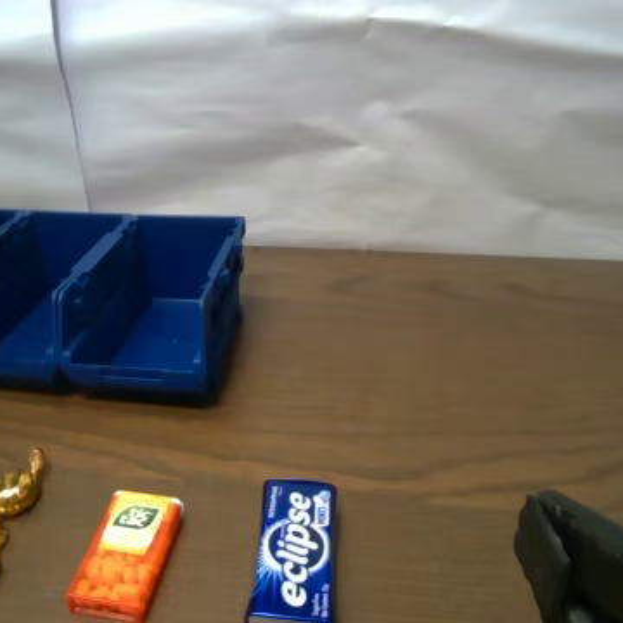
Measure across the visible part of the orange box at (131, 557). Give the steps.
Physical span ≈ 3.9 cm
Opposite edges: (92, 542), (163, 570)
Span in the image = √((163 − 92)² + (570 − 542)²) = 76 px
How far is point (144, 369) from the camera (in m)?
0.368
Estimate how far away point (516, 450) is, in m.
0.349
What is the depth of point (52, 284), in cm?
52.1
